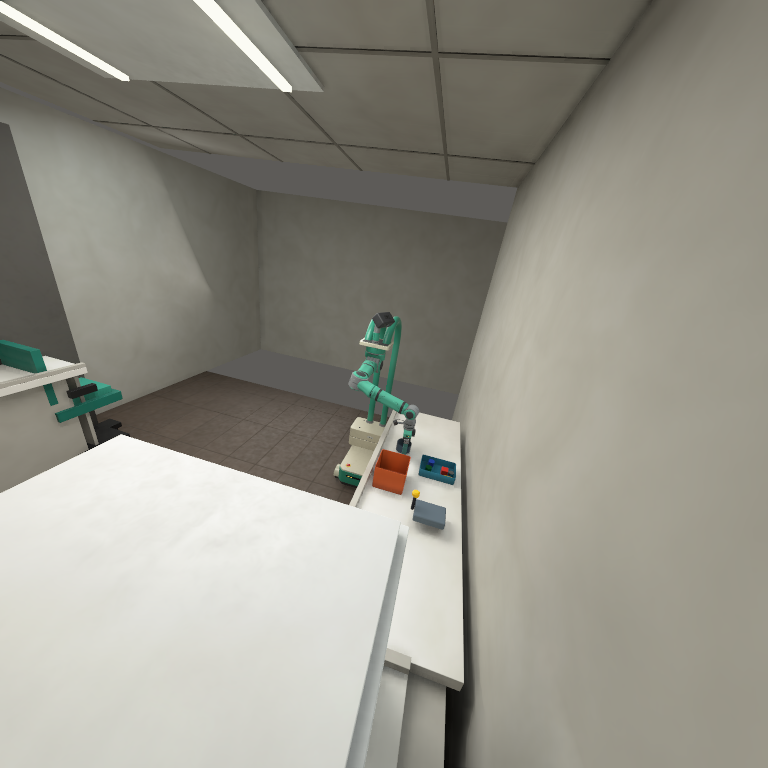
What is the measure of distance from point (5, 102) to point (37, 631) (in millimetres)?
3680

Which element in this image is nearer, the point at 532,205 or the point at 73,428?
the point at 532,205

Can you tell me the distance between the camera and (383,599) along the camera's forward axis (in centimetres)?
44.2

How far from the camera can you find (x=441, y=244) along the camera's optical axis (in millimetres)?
4224

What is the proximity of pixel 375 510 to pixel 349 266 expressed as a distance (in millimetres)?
4201

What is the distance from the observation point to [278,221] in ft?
15.28

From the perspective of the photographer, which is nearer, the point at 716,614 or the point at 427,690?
the point at 716,614

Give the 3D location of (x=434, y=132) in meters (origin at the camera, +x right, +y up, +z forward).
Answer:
(0.291, 1.452, 1.641)

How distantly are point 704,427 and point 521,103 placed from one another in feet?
5.19

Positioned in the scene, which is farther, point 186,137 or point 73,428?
point 186,137

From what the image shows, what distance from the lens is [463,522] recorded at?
1482 mm

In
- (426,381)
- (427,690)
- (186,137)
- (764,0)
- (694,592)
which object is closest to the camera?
(694,592)

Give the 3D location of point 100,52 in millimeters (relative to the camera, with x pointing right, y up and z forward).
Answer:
(-1321, 1544, 1325)

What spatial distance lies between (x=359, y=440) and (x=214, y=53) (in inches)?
102.08

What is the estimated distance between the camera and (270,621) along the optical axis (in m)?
0.39

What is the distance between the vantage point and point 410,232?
426.3 cm

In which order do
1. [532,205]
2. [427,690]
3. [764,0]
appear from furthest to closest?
1. [532,205]
2. [427,690]
3. [764,0]

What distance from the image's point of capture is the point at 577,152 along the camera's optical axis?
104.2 cm

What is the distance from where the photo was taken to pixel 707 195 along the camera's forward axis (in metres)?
0.41

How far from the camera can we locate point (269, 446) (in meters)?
3.01

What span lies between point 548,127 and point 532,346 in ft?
3.97

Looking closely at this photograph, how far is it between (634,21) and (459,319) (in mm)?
3787

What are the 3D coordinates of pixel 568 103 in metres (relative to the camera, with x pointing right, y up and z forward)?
(0.774, 1.176, 1.192)
